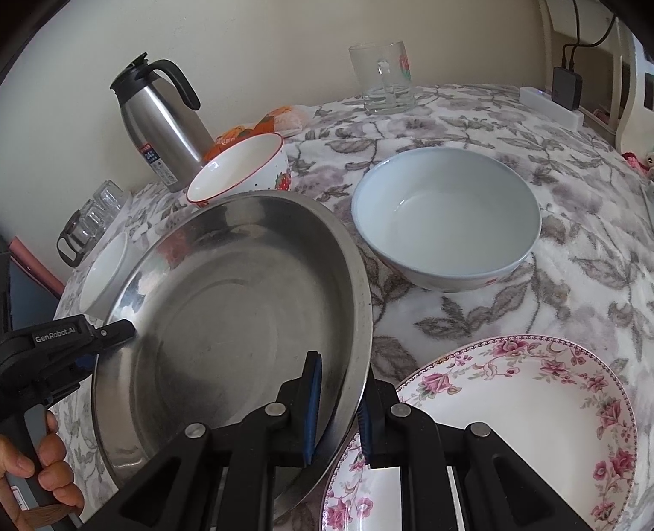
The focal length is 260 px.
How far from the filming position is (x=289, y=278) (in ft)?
0.558

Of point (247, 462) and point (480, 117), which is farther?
point (480, 117)

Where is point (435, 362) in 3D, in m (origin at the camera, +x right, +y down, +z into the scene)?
(0.051, 0.045, 0.110)

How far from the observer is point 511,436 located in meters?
0.091

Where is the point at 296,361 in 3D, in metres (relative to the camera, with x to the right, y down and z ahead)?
(-0.017, 0.053, 0.138)

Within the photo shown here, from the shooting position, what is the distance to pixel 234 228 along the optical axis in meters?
0.205

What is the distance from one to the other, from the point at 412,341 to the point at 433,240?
0.068 meters

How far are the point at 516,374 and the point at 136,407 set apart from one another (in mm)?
268

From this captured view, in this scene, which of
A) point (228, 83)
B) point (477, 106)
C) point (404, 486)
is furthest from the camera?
point (228, 83)

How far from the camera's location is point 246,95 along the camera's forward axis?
455mm

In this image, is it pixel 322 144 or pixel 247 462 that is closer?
pixel 247 462

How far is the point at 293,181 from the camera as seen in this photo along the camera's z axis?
29.5 centimetres

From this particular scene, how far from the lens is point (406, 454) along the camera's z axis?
2.19 inches

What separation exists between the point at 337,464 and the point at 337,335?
0.216 feet

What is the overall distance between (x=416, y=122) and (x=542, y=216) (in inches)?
8.08

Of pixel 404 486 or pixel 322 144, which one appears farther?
pixel 322 144

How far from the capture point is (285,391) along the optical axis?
87 mm

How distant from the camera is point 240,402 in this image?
13.3cm

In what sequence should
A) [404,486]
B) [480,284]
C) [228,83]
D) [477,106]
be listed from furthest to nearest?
1. [228,83]
2. [477,106]
3. [480,284]
4. [404,486]

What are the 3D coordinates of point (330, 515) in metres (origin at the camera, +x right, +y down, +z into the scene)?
(0.001, 0.115, 0.081)

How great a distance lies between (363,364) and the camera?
9.3 cm

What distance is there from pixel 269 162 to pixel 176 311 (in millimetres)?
150

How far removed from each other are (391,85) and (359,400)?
0.379 m
